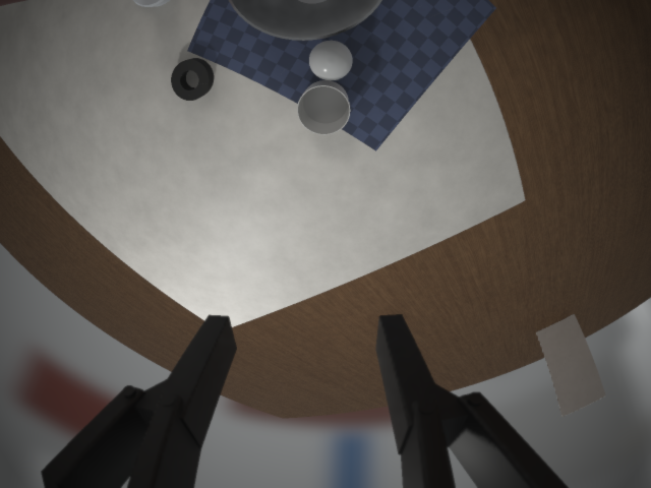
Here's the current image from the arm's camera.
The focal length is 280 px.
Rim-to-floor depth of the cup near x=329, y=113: 5cm
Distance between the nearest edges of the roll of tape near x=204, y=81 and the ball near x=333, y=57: 15cm
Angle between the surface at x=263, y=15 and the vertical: 26°
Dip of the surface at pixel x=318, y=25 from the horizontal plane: 60°
